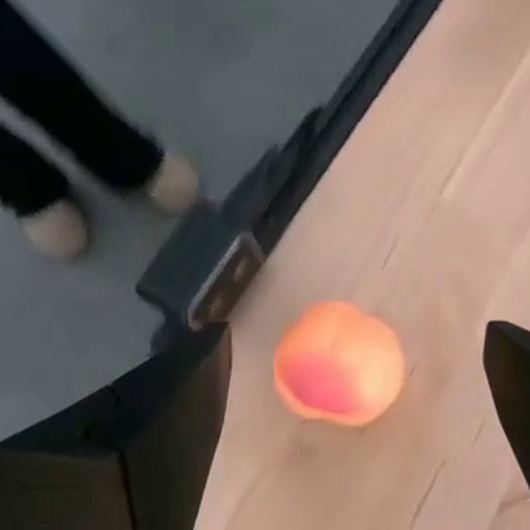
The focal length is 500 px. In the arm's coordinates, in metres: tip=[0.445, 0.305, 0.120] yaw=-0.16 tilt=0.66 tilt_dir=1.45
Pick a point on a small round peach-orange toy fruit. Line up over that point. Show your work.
Small round peach-orange toy fruit: at (339, 354)
Spot straight below the gripper: (352, 371)
Gap right in the image ≈ -0.005 m
Gap up in the image ≈ 0.006 m
Image right, in the arm's axes = (cos(yaw), sin(yaw)) = (cos(-0.16), sin(-0.16)) = (0.987, -0.159)
Image up, in the arm's axes = (-sin(yaw), cos(yaw)) = (0.159, 0.987)
Move = gap right * image right + gap up * image up = -0.005 * (0.987, -0.159) + 0.006 * (0.159, 0.987) = (-0.004, 0.007) m
Goal = tip + move = (0.445, 0.305) + (-0.004, 0.007) = (0.441, 0.312) m
Length of the move = sqrt((-0.004)^2 + 0.007^2) = 0.008 m
Lined up before the move (within 0.02 m)? 0.008 < 0.02, so yes
